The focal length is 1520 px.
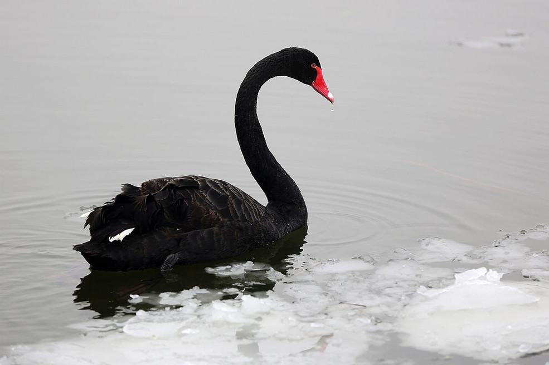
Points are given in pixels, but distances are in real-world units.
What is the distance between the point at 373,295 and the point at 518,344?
1.42 m

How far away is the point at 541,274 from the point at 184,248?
8.35 ft

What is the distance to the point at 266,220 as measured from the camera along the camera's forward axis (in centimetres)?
1173

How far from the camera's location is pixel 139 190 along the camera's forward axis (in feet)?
34.9

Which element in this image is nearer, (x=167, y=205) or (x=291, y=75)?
(x=167, y=205)

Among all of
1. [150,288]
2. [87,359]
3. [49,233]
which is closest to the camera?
[87,359]

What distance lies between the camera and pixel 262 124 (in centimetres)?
1747

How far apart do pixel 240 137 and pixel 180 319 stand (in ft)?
12.7

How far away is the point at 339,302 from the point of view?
956 centimetres

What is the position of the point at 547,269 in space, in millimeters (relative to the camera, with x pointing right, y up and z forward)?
(1971, -626, 11000)

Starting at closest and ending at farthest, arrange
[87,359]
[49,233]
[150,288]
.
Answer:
[87,359]
[150,288]
[49,233]

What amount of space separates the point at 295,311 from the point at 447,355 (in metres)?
1.20

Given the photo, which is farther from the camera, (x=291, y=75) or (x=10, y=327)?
(x=291, y=75)

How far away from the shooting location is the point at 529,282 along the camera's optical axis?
34.2 ft

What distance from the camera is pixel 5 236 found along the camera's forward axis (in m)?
11.6

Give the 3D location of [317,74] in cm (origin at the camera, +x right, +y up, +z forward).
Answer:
(37, 93, 1311)

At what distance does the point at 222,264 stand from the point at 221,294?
1.07 m

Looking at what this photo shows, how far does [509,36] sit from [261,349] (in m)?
17.8

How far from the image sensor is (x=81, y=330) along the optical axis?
857 cm

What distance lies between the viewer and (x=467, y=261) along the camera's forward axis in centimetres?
1128

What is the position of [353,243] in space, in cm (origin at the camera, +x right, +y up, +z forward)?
(62, -48, 1195)

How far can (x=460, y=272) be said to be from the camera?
10828 mm
